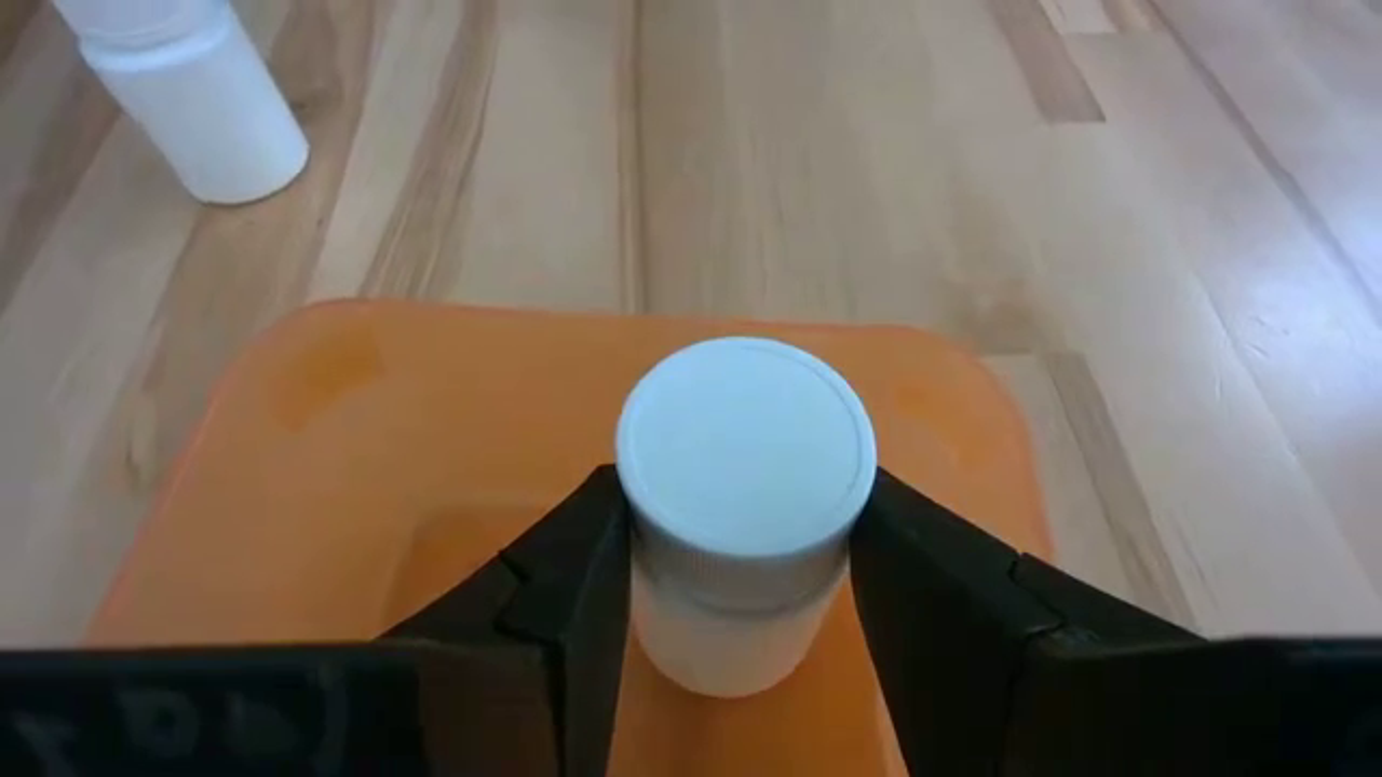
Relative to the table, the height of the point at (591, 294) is 0.0 inches.
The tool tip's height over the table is 2.2 inches.
